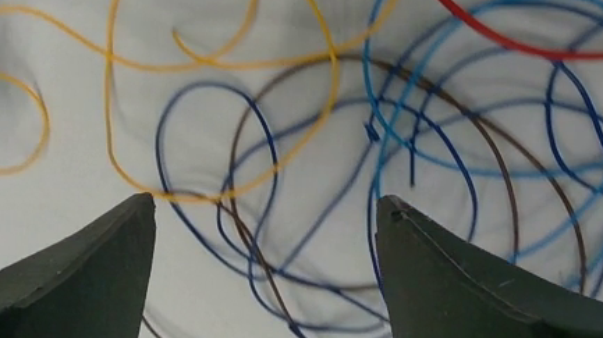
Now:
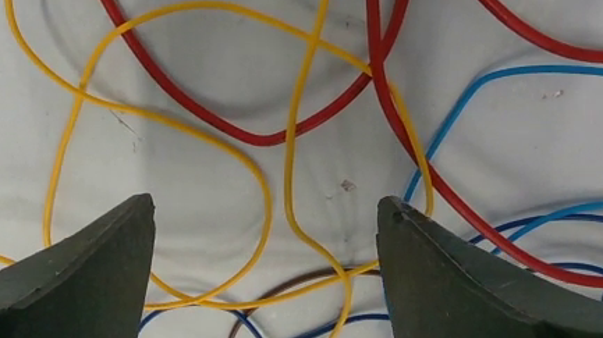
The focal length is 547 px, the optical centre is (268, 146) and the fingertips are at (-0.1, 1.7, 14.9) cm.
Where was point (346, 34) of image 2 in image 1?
out of view
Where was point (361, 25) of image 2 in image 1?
out of view
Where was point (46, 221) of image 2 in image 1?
[112, 12]
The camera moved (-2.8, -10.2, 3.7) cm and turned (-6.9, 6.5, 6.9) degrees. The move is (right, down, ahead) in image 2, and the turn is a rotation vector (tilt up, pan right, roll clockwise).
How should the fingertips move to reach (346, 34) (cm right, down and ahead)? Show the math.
In image 1: out of view, so can't triangulate
Estimated depth: about 14.4 cm
Right of the camera = (x - centre x) * depth / focal length = (346 - 268) * 14.4 / 547 = 2.1 cm
Down from the camera = (y - centre y) * depth / focal length = (34 - 146) * 14.4 / 547 = -2.9 cm
Offset = (right, down, depth) - fingertips = (2.1, -2.9, 14.4) - (-0.1, 1.7, 14.9) = (2.2, -4.6, -0.5) cm
If I closed now, would that point be between the fingertips? no
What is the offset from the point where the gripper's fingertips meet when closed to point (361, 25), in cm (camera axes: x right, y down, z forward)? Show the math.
In image 1: out of view, so can't triangulate
Estimated depth: about 14.2 cm
Right of the camera = (x - centre x) * depth / focal length = (361 - 268) * 14.2 / 547 = 2.4 cm
Down from the camera = (y - centre y) * depth / focal length = (25 - 146) * 14.2 / 547 = -3.1 cm
Offset = (right, down, depth) - fingertips = (2.4, -3.1, 14.2) - (-0.1, 1.7, 14.9) = (2.5, -4.8, -0.7) cm
If I closed now, would that point be between the fingertips? no
